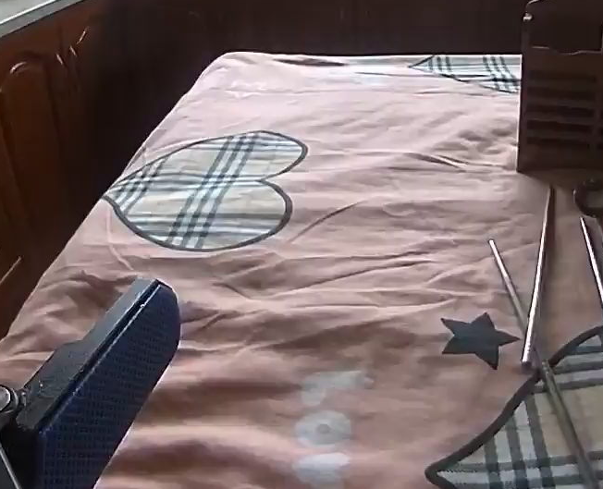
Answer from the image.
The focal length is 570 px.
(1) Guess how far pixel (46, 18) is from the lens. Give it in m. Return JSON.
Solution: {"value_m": 1.21}
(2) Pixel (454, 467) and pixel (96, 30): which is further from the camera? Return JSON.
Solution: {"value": "pixel (96, 30)"}
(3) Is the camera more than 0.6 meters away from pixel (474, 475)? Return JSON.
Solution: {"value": false}
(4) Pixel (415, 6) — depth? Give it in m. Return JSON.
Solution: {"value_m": 1.43}
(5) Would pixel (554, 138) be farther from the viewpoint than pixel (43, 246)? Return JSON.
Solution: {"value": false}
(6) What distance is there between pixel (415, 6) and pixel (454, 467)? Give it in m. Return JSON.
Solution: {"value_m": 1.42}
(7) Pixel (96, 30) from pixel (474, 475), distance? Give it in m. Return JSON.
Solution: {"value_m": 1.53}
